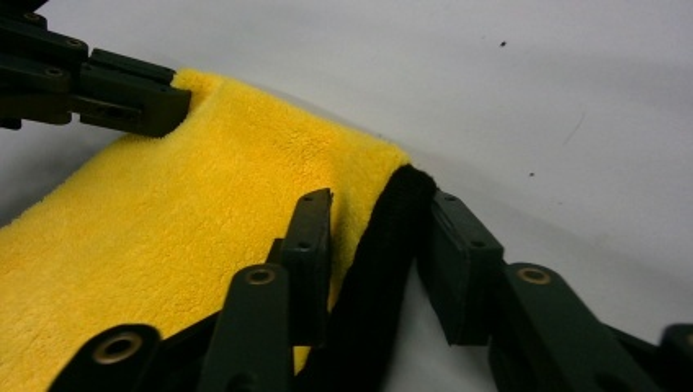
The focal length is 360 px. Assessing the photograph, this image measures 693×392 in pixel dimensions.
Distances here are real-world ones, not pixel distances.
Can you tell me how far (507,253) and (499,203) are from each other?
0.056 ft

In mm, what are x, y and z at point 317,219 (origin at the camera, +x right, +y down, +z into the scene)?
(-6, 5, 81)

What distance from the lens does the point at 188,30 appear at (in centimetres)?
22.7

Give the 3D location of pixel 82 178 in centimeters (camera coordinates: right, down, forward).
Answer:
(-11.6, -0.7, 15.5)

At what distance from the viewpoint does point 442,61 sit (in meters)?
0.151

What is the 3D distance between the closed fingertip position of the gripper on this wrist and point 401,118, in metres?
0.049

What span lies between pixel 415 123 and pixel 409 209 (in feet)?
0.202

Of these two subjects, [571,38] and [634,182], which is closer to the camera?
[634,182]

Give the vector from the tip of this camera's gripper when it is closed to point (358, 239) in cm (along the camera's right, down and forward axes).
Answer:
(-0.6, 0.4, -2.5)

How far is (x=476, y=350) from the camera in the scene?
9.3 centimetres

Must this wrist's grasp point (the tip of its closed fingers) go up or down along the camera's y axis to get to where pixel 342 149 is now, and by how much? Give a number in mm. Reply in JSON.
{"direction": "up", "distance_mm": 20}

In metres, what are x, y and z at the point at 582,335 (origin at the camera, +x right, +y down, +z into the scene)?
(0.035, 0.021, 0.052)

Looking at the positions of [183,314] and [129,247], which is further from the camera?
[129,247]

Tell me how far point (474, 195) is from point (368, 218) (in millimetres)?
48

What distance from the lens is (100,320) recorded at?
98mm

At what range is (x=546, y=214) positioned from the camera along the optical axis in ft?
0.353

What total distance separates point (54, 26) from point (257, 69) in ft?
0.784

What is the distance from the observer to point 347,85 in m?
0.160

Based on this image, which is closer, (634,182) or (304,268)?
(304,268)

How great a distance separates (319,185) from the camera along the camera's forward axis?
0.108m

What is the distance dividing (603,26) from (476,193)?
88 millimetres

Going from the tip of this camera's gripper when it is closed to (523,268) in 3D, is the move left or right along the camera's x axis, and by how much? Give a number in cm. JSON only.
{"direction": "right", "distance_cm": 2.5}

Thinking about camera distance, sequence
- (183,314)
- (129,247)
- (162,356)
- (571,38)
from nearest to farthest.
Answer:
(162,356) < (183,314) < (129,247) < (571,38)

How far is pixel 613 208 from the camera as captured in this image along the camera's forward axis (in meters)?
0.103

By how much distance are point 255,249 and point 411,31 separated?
12.6 centimetres

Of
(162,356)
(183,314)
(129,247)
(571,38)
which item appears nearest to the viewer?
(162,356)

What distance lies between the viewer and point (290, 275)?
0.231 feet
